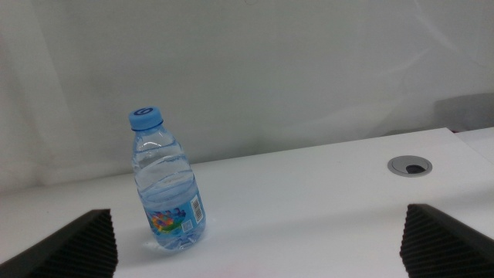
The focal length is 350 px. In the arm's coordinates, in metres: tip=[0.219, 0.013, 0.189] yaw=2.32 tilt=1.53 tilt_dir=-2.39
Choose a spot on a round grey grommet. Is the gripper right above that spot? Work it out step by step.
Round grey grommet: at (409, 164)
Where the gripper would land: below the picture
Gap right in the picture ≈ 0.200 m
Gap up in the picture ≈ 0.349 m
Picture right, in the arm's axes = (cos(yaw), sin(yaw)) = (cos(2.32), sin(2.32)) = (-0.681, 0.732)
Picture up, in the arm's axes = (-sin(yaw), cos(yaw)) = (-0.732, -0.681)
Move = gap right · picture right + gap up · picture up = 0.200 · (-0.681, 0.732) + 0.349 · (-0.732, -0.681) = (-0.392, -0.091) m
Goal = tip + move = (0.219, 0.013) + (-0.392, -0.091) = (-0.173, -0.078) m
Length of the move = √((-0.392)² + (-0.091)²) = 0.402 m
Lined up (within 0.02 m)? 0.402 ≥ 0.02, so no
